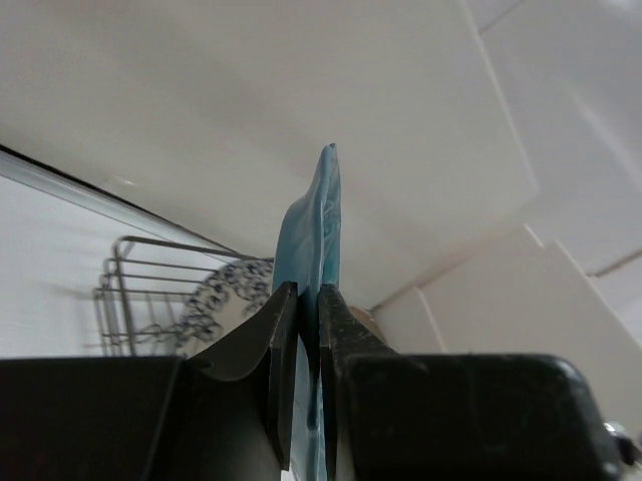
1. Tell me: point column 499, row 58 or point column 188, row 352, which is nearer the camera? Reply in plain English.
Point column 188, row 352 is in front.
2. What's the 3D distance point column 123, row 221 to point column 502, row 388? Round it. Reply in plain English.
roughly 66 cm
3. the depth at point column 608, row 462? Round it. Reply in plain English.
Its depth is about 3 cm.
